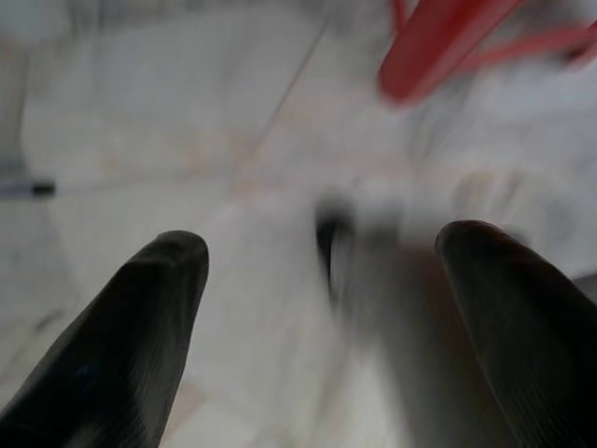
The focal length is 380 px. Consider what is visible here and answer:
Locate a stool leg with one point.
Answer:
[434,42]

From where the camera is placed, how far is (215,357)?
2.116 ft

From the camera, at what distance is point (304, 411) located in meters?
0.650

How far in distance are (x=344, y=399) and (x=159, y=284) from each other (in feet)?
2.129

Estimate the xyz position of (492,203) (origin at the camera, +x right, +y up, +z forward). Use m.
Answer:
(0.316, 0.035, 0.629)

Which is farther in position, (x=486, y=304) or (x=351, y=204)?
(x=351, y=204)

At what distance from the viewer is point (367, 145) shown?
0.619 m

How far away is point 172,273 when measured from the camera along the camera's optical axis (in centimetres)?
7.6

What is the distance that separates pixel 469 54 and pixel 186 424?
0.708 meters

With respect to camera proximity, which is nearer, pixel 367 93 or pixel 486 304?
pixel 486 304

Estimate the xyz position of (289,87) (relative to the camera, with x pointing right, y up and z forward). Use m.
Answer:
(-0.019, 0.221, 0.611)

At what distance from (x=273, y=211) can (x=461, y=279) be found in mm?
545

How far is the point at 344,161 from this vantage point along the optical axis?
621 mm

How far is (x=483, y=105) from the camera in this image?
613mm

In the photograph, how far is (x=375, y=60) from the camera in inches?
23.86

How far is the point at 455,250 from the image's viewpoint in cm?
9.3

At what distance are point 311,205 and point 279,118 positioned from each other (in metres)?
0.151
